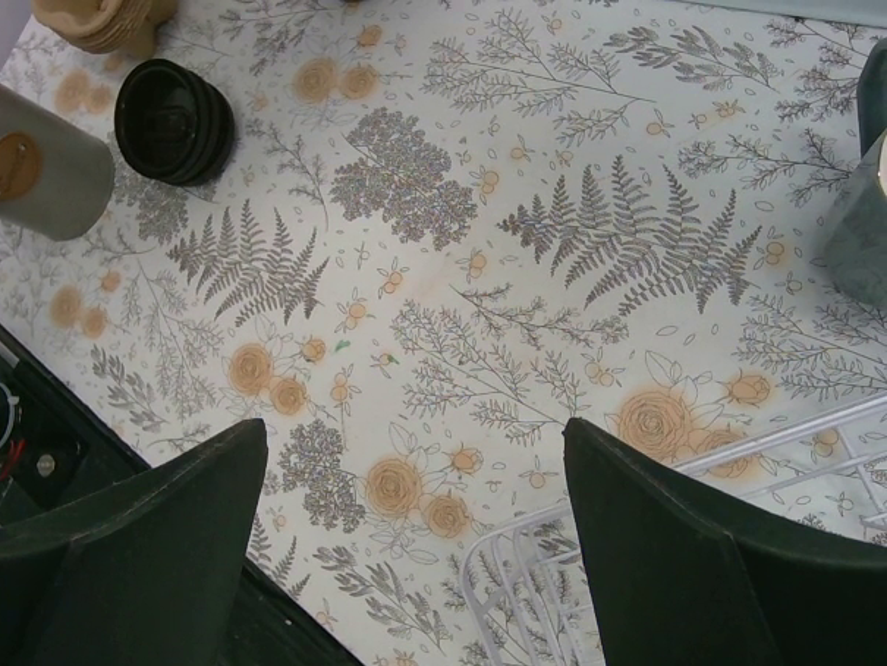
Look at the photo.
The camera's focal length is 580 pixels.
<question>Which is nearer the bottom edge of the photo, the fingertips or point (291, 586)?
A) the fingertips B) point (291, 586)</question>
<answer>B</answer>
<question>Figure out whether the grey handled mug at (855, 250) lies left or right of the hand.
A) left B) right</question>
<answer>B</answer>
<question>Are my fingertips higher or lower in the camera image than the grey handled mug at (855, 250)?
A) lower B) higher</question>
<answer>A</answer>
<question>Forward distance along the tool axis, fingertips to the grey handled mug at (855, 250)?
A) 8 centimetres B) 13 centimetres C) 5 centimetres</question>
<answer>B</answer>
